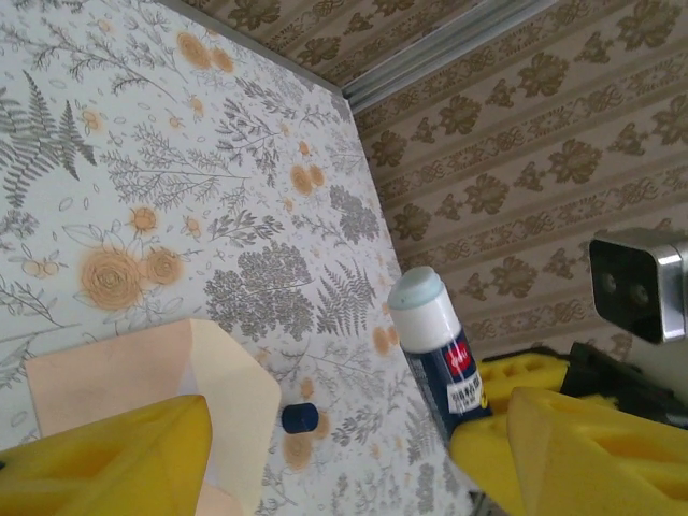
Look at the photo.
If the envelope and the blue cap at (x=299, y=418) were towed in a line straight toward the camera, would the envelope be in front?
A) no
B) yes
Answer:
B
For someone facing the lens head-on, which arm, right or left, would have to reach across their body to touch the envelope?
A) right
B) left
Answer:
B
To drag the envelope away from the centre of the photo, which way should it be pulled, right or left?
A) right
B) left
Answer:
B
